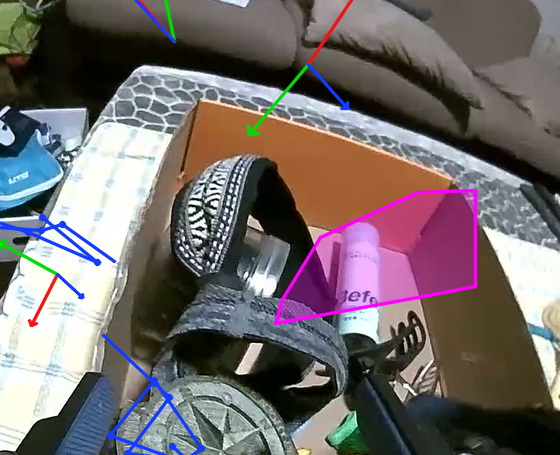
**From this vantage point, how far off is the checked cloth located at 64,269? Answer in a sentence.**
The camera is 257 millimeters from the checked cloth located at 64,269.

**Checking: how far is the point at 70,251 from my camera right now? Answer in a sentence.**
The point at 70,251 sits about 270 millimeters away.

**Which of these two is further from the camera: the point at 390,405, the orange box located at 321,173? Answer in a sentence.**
That's the orange box located at 321,173.

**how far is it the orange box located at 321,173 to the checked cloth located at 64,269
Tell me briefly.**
Looks like 216 millimeters.

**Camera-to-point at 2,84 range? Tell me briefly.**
About 981 millimeters.

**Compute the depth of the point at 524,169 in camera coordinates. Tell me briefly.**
Roughly 1312 millimeters from the viewpoint.

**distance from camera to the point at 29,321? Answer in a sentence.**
Its depth is about 219 millimeters.

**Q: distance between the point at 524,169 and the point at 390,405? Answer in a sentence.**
I get 1520 millimeters.

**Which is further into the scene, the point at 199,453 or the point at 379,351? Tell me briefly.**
The point at 379,351, by depth.

